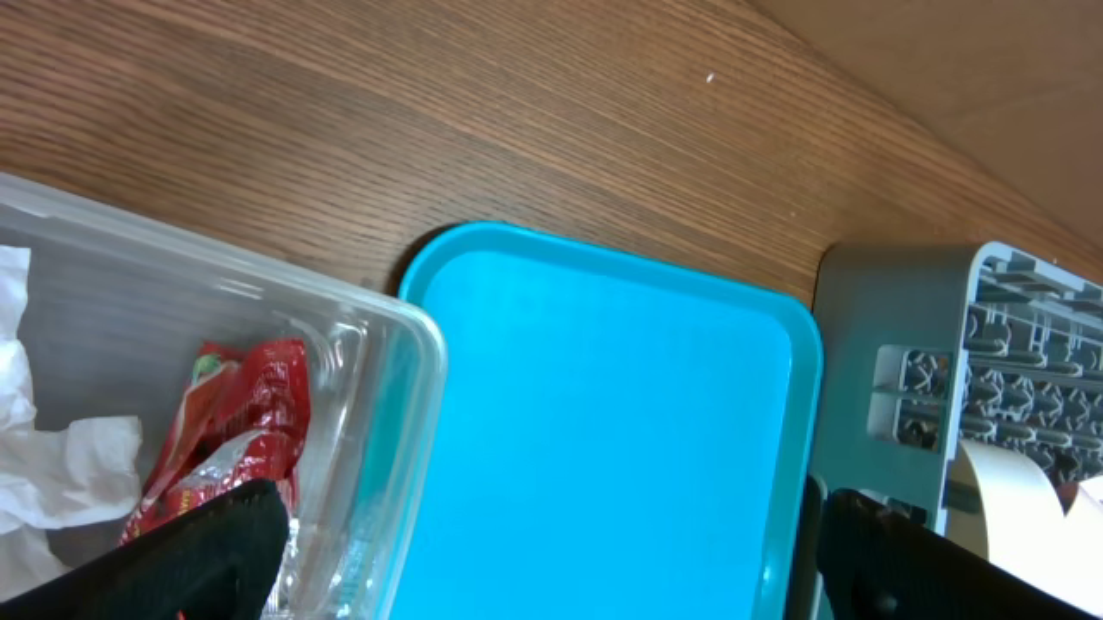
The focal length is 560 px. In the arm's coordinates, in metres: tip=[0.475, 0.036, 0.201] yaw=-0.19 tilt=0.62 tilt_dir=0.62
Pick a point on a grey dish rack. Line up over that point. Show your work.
Grey dish rack: at (962, 326)
Spot straight below the gripper: (412, 405)
Error right in the image ≈ 0.325 m
Error up in the image ≈ 0.022 m
Image right, in the arm's axes = (cos(yaw), sin(yaw)) = (cos(-0.19), sin(-0.19)) = (0.982, -0.189)
Image up, in the arm's axes = (-sin(yaw), cos(yaw)) = (0.189, 0.982)
Move = error right × image right + error up × image up = 0.325 × (0.982, -0.189) + 0.022 × (0.189, 0.982) = (0.323, -0.040) m
Goal = tip + move = (0.475, 0.036) + (0.323, -0.040) = (0.798, -0.004) m
Length of the move = √(0.323² + (-0.040)²) = 0.325 m
Lined up already (within 0.02 m)? 0.325 ≥ 0.02, so no
